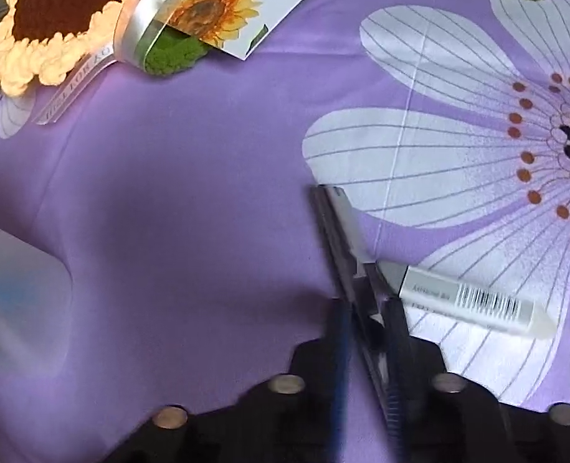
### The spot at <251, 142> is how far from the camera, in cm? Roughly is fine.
I'd say 17 cm.

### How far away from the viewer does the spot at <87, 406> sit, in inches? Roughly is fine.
Depth: 6 in.

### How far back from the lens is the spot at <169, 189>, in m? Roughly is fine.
That's 0.18 m.

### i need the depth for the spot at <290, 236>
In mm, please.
It's about 150 mm away.

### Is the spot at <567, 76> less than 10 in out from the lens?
Yes.

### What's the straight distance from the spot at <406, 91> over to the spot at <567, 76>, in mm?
Best guess: 83 mm.

